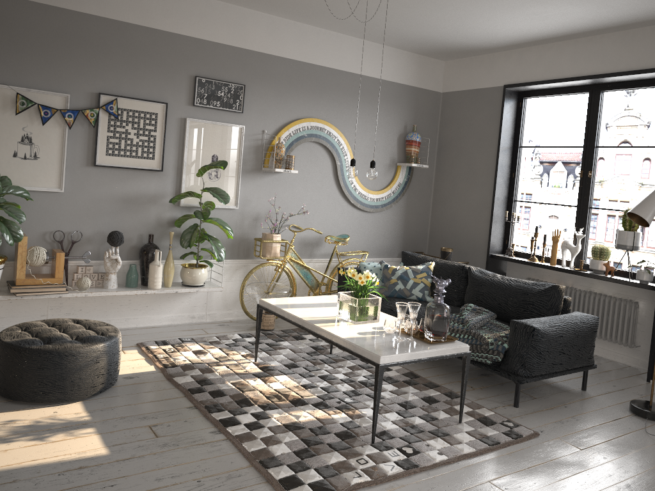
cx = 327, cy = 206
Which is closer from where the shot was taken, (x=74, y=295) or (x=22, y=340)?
(x=22, y=340)

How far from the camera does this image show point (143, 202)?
16.3 feet

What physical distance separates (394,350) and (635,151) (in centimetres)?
3778

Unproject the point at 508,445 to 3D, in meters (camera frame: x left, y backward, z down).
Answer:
(-1.05, -3.26, 1.38)

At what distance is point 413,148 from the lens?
21.2 ft

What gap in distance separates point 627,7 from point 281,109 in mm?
3123

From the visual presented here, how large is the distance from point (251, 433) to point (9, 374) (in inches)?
56.8

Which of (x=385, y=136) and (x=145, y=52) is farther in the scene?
(x=385, y=136)

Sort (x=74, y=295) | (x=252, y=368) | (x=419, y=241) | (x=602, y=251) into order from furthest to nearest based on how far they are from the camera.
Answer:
1. (x=419, y=241)
2. (x=602, y=251)
3. (x=74, y=295)
4. (x=252, y=368)

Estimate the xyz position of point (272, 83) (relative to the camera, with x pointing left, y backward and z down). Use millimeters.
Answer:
(546, -5581, -1218)

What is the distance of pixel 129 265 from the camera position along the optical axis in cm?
496

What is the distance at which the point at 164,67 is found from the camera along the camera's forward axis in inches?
196

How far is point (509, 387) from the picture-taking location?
4.28 meters

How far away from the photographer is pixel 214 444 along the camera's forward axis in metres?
2.99

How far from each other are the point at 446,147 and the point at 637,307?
8.90 ft

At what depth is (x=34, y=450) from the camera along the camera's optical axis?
277 cm

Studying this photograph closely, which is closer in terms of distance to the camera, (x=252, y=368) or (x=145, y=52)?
(x=252, y=368)

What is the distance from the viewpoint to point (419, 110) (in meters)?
6.70

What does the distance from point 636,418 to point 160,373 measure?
3294mm

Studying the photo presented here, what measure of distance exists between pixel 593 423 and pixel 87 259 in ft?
12.8

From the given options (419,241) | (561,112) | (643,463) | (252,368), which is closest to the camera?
(643,463)

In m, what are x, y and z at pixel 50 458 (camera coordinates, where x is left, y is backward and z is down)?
(1.33, -2.71, 1.20)

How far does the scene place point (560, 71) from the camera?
5.55 metres
